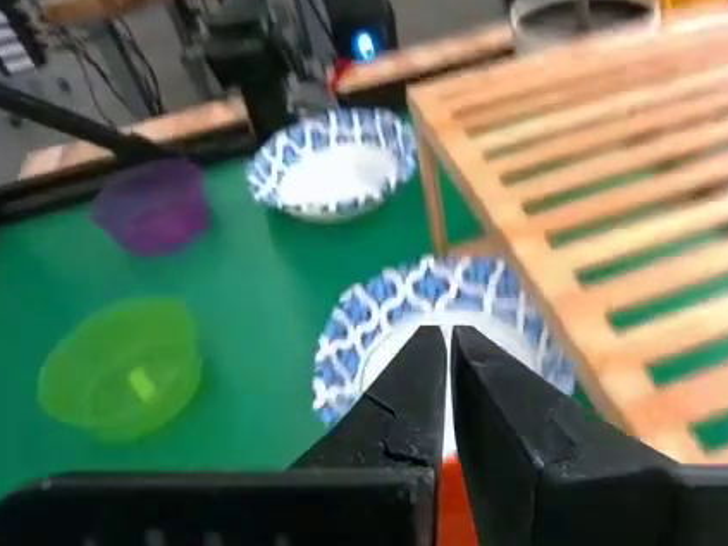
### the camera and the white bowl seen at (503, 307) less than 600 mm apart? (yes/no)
Yes.

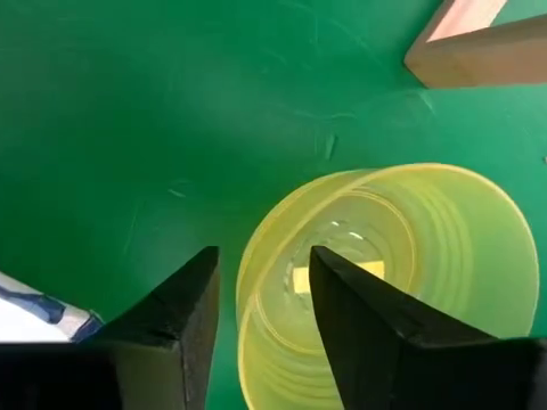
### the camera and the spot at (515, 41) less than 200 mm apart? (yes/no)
Yes.

